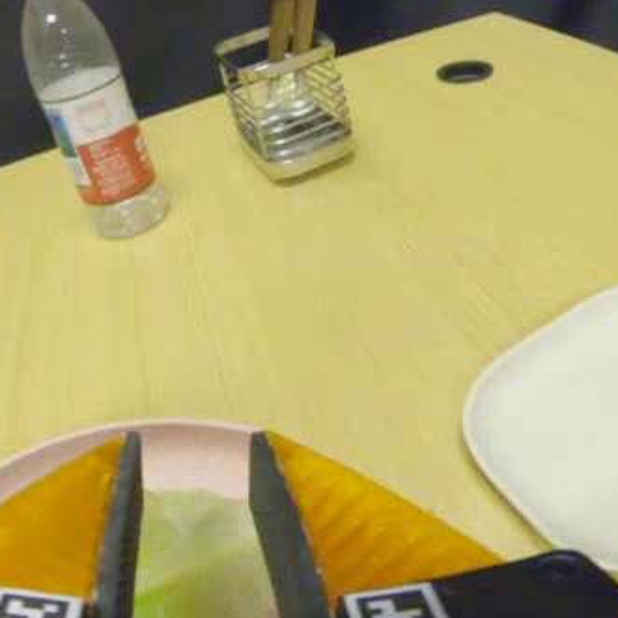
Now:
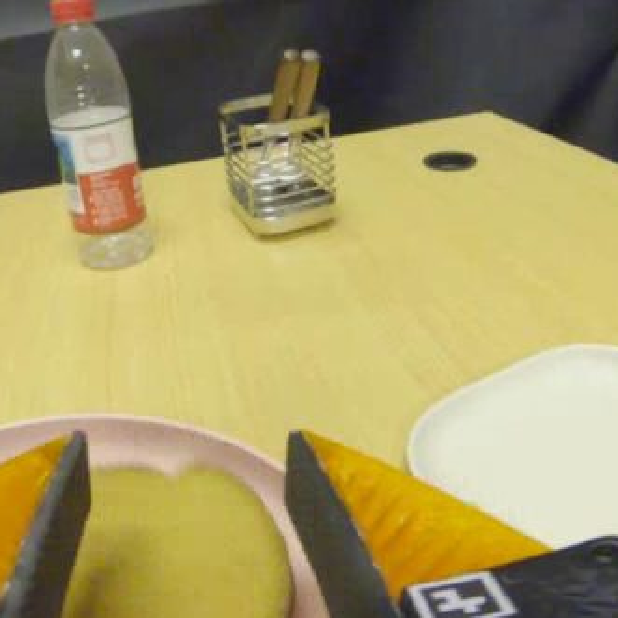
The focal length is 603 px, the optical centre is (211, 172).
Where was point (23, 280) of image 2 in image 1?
[41, 263]
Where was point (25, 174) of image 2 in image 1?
[26, 140]
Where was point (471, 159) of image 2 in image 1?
[486, 68]
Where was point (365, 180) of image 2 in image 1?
[379, 104]
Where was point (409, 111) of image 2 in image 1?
[414, 18]
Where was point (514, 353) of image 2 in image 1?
[564, 297]
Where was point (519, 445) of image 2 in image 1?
[580, 405]
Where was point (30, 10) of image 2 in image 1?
out of view
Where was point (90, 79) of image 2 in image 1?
[71, 45]
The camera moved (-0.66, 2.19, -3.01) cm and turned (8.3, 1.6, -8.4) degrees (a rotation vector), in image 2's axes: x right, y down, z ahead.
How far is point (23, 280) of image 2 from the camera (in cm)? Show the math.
Same point in image 1: (41, 263)
Lens distortion: too large to triangulate
Depth ≈ 47.5 cm
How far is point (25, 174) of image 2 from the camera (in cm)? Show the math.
Same point in image 1: (26, 140)
Lens distortion: too large to triangulate
Depth ≈ 81.2 cm
